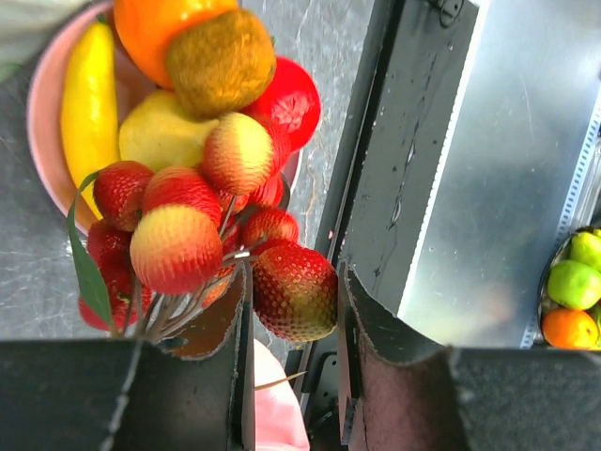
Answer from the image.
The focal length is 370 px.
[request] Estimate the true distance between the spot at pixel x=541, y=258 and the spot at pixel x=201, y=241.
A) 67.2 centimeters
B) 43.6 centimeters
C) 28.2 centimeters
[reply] A)
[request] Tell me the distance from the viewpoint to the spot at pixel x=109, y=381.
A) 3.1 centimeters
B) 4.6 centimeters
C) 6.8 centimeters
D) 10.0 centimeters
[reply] A)
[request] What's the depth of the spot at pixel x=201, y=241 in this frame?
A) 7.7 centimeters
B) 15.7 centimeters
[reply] B)
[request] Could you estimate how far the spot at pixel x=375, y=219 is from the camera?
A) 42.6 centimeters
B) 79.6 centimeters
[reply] A)
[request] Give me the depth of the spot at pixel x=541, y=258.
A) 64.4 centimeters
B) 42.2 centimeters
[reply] A)
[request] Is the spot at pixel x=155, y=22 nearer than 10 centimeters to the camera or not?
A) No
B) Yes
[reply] A)
